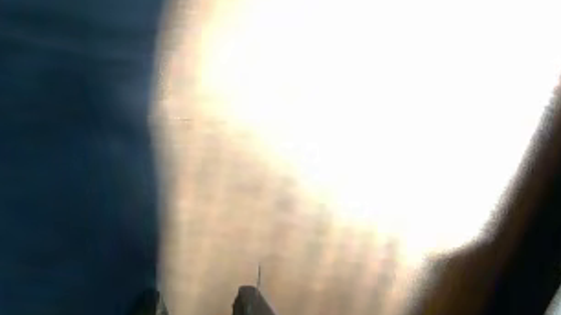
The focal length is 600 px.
> Say the depth of pixel 330,292. (Unit: inches) Just the number.
6.4
> Estimate the distance between the camera and pixel 55,57. (Unit: inches) Just the number.
4.5
> Range to pixel 334,92 (inches)? Just the number.
5.4
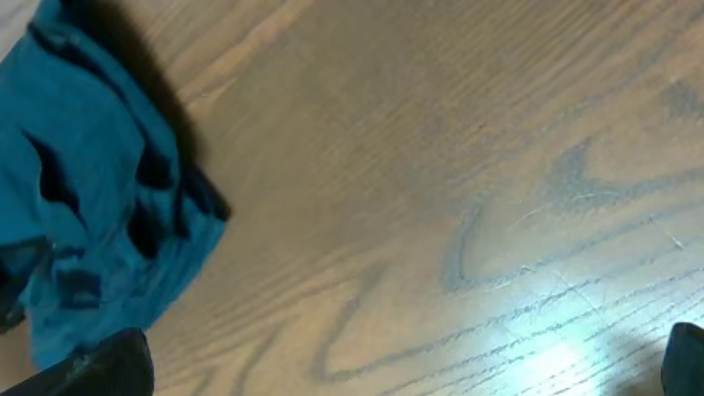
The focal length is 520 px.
> Say the depth of pixel 100,198. (Unit: inches) Just the number.
18.1
> Estimate the distance between the camera and pixel 234,36. (Unit: inches) Just the number.
15.9
> Range to pixel 204,15 (inches)? Just the number.
16.4
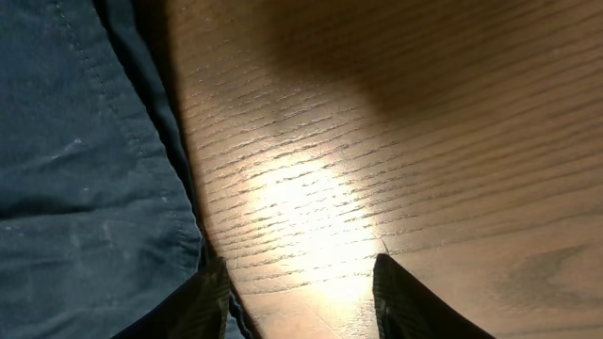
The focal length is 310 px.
> Say the depth of pixel 354,266. (Unit: inches) Just the number.
6.3
> Estimate the distance between the camera and pixel 472,282. (Unit: inches) Just the number.
6.2
> Range to pixel 270,264 (inches)? Just the number.
6.5
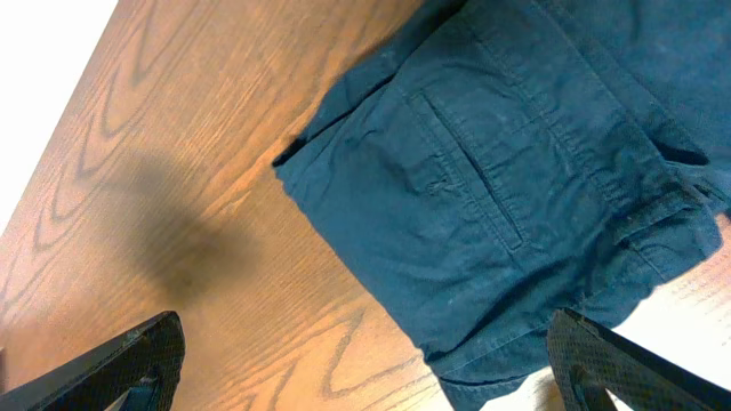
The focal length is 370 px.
> Say the depth of pixel 222,91. (Unit: inches) Just the number.
17.0
> Estimate the distance between the camera and pixel 173,88. (Unit: inches) Just the number.
18.4
> Range to pixel 308,101 (inches)? Just the number.
14.9
